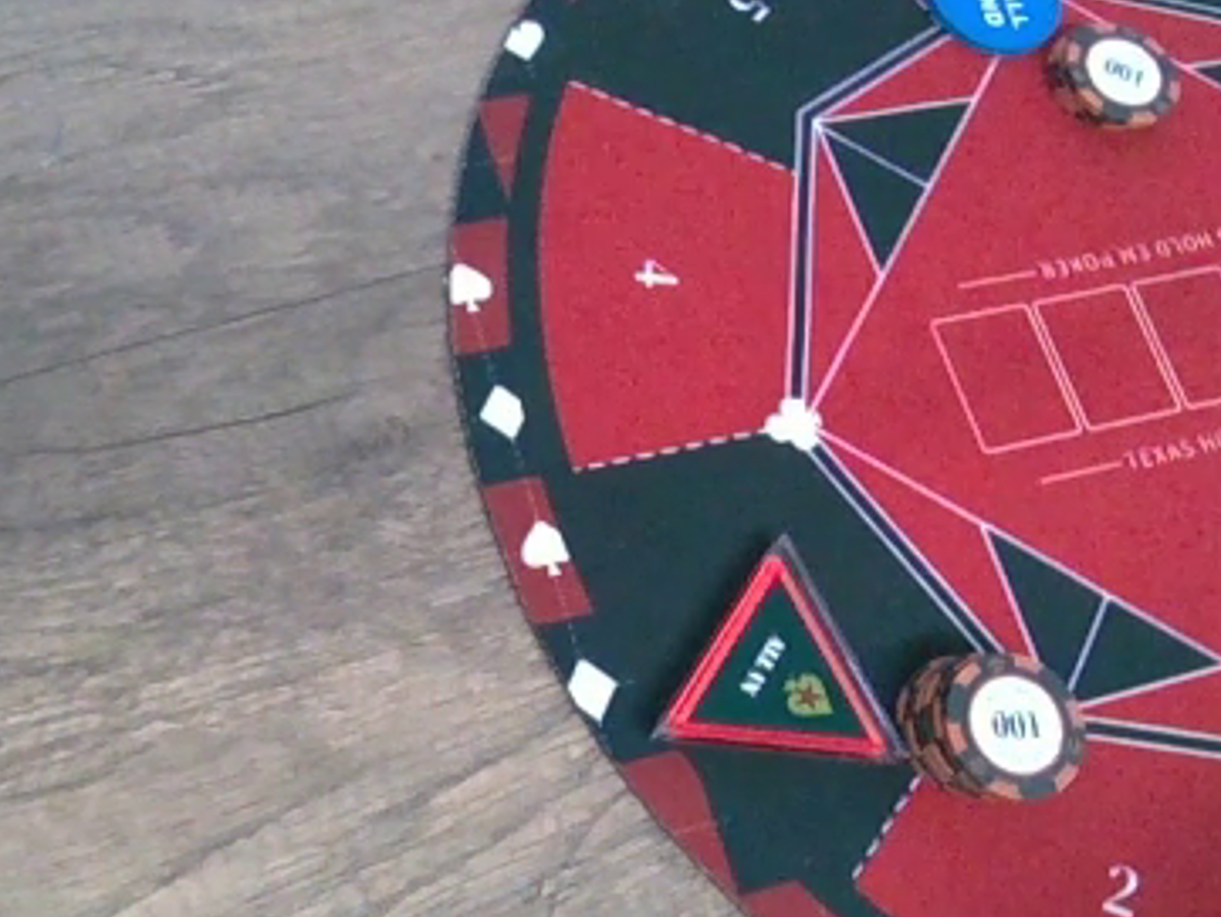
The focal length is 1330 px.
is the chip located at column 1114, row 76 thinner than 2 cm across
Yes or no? no
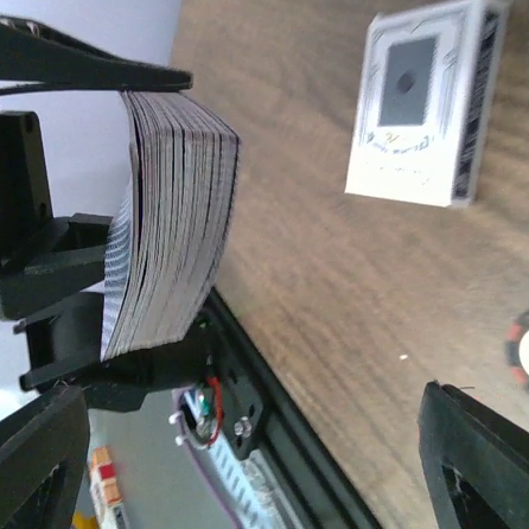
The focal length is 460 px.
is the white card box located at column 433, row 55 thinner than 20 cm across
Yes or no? yes
